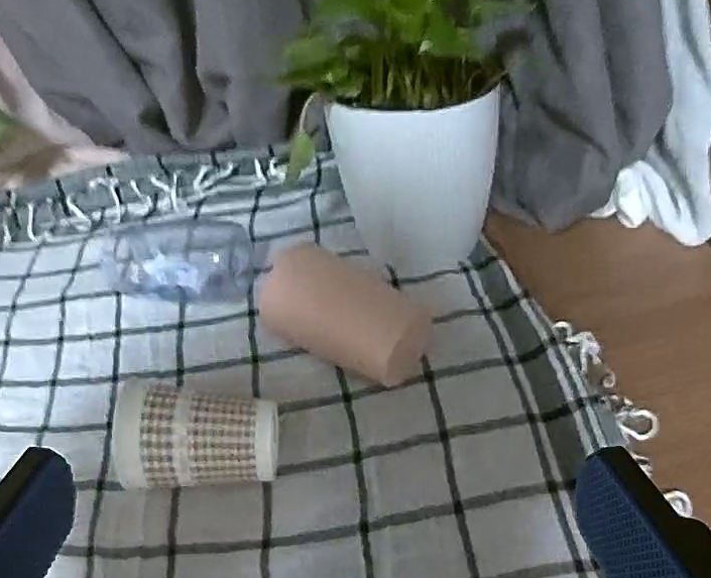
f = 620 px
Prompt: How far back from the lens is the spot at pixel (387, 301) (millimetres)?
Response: 411 mm.

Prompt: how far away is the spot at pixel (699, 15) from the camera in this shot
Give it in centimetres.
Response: 42.5 cm.

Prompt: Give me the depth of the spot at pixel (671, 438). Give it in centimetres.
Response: 36.6 cm.

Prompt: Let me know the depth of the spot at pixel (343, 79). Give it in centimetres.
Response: 43.2 cm.

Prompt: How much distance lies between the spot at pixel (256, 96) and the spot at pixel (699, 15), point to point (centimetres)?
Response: 41.4 cm.

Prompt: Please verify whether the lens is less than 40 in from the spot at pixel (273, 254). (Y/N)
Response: Y.

